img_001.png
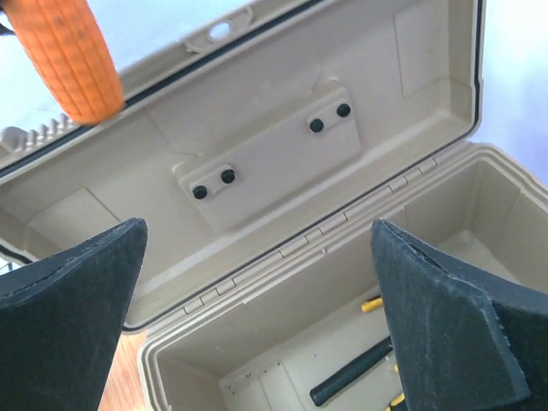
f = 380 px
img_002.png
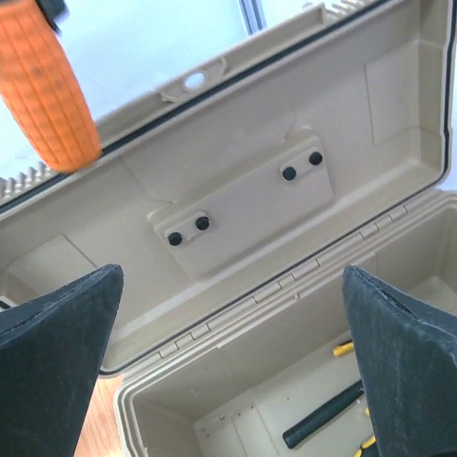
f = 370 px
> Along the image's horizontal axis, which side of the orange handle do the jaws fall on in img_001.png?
right
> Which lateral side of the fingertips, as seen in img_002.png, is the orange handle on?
left
